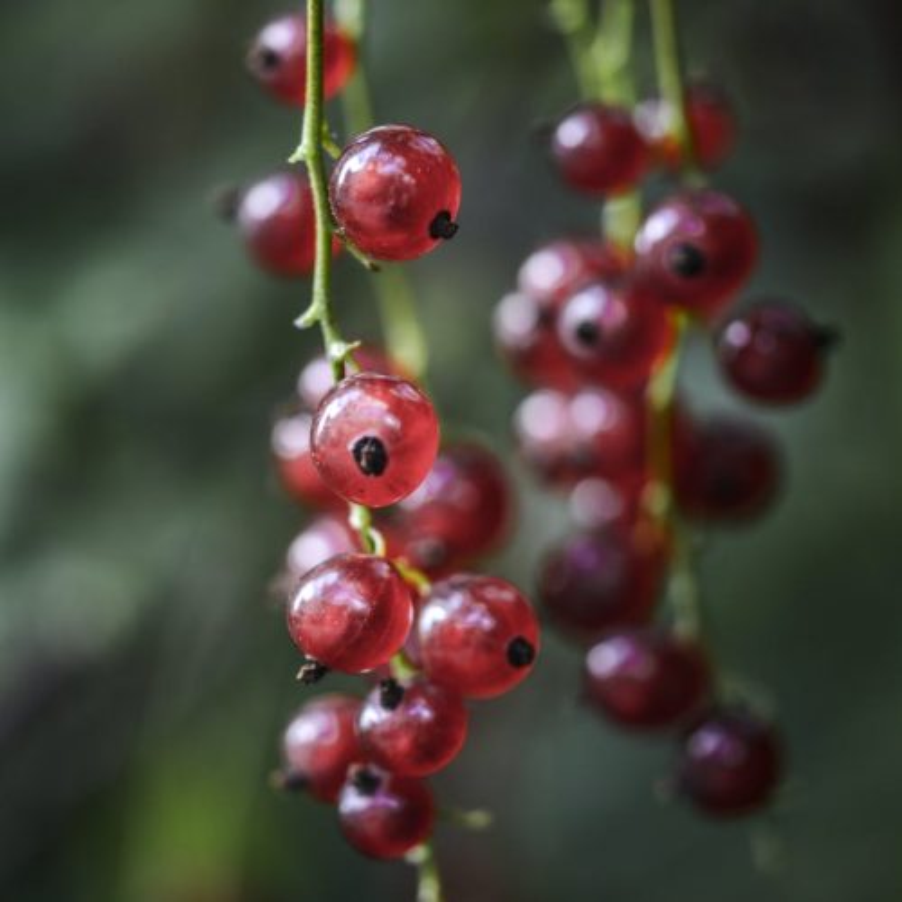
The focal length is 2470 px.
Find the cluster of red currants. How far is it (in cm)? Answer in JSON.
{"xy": [383, 469], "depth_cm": 16.1}
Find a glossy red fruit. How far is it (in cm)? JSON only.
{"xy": [395, 192], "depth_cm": 16.2}
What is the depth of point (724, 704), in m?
0.212
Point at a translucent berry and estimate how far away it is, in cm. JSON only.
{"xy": [374, 439], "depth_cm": 16.0}
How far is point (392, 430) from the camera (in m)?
0.161
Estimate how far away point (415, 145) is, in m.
0.166
